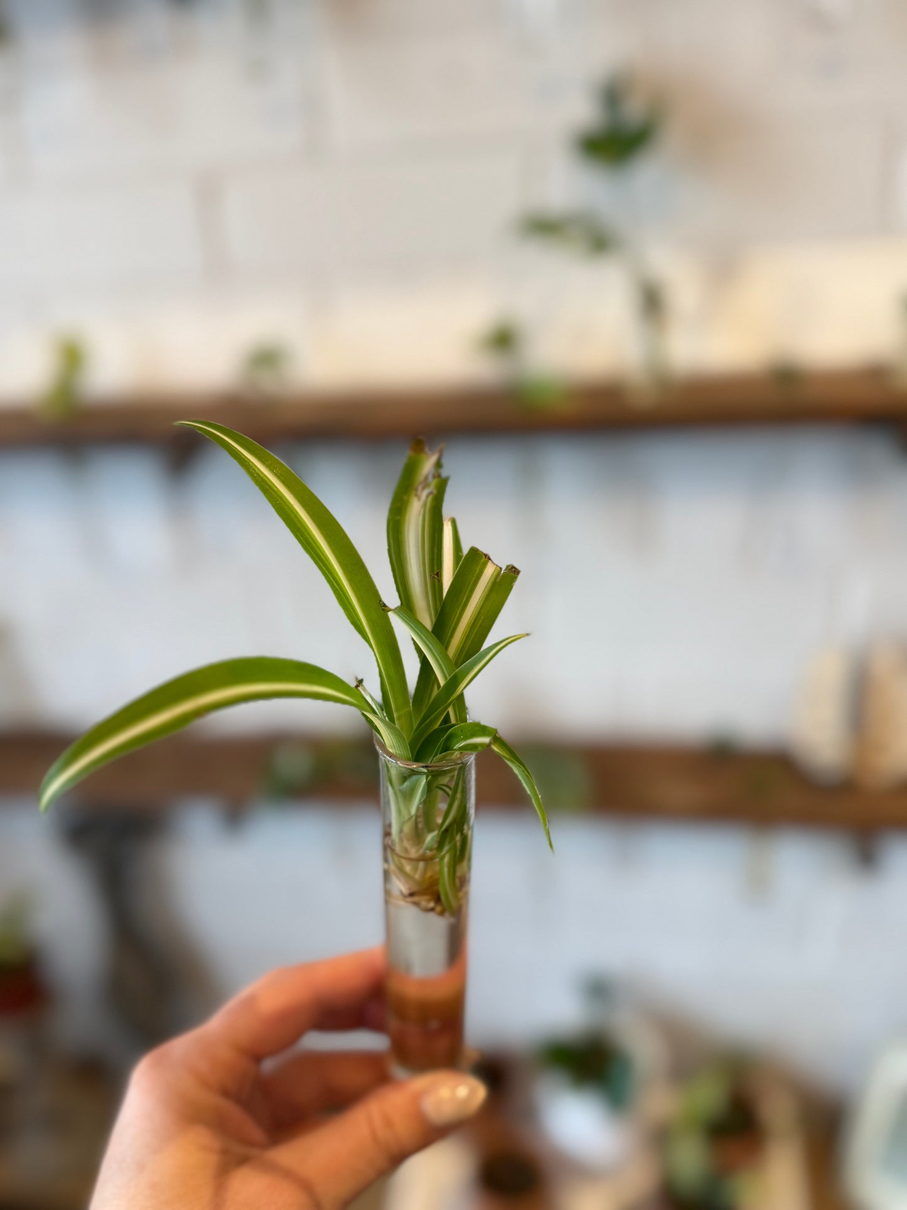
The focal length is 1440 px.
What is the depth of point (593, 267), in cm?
62.9
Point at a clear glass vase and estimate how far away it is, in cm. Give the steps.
Location: (427, 907)
Endpoints: (422, 1071), (427, 766)
Size in pixels = sqrt((427 - 422)**2 + (1071 - 766)**2) = 305 px
Real size ~ 9.2 cm
Distance = focal length * real size / size in pixels = 1440 * 9.2 / 305 = 43.4 cm
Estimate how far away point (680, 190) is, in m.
0.609
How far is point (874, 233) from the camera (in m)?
0.604
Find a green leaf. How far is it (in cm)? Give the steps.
Location: (189, 709)
Endpoints: (44, 779), (322, 668)
Size in pixels = sqrt((322 - 44)**2 + (779 - 668)**2) = 299 px
Real size ~ 7.4 cm
Distance = focal length * real size / size in pixels = 1440 * 7.4 / 299 = 35.6 cm
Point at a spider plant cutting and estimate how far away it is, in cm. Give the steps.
Location: (393, 716)
Endpoints: (267, 450), (446, 1060)
Size in pixels = sqrt((446 - 267)**2 + (1060 - 450)**2) = 636 px
Real size ~ 17.8 cm
Distance = focal length * real size / size in pixels = 1440 * 17.8 / 636 = 40.3 cm
